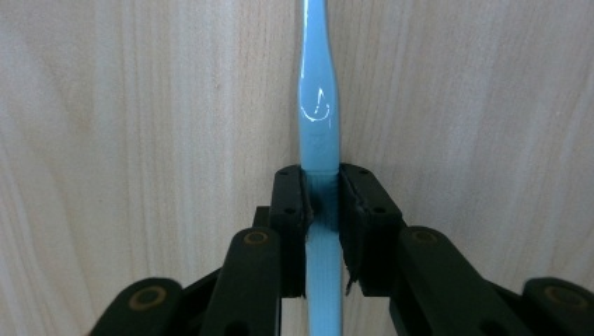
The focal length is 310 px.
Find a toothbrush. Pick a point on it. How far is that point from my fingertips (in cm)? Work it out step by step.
Where the fingertips would meet: at (323, 188), depth: about 11.4 cm
Toothbrush: at (318, 94), depth: about 8.5 cm
Forward = object depth - fingertip depth = 8.5 - 11.4 = -2.9 cm
Right of the fingertips: about -0.4 cm
Down from the fingertips: about -2.8 cm
Straight-line distance = sqrt(forward^2 + right^2 + down^2) = sqrt((-2.9)^2 + (-0.4)^2 + (-2.8)^2) = 4.1 cm
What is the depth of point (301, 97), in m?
0.086
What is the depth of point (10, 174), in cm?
11.2
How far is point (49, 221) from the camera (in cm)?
11.7
